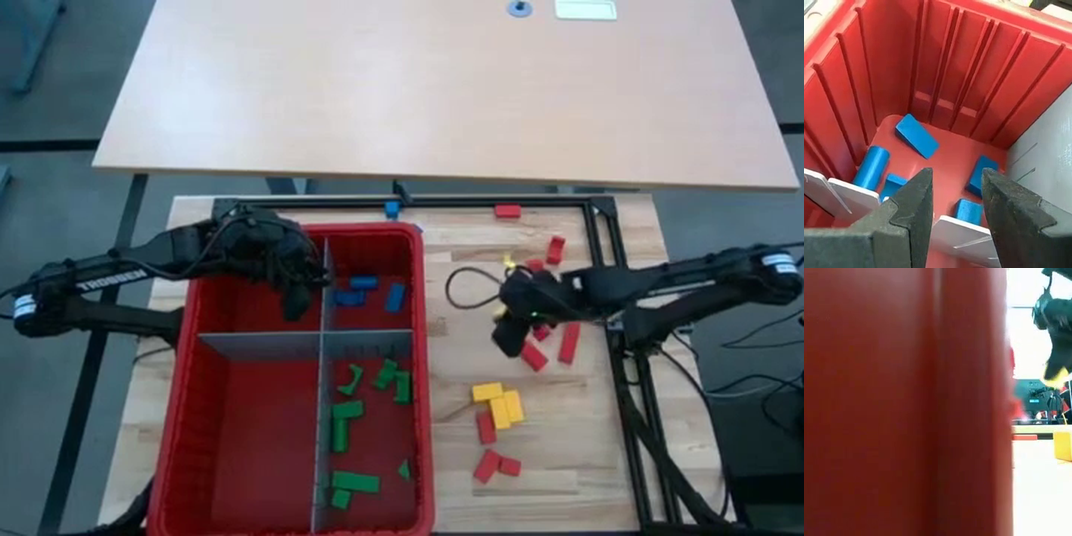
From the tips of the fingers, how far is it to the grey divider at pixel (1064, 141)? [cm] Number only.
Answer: 14.9
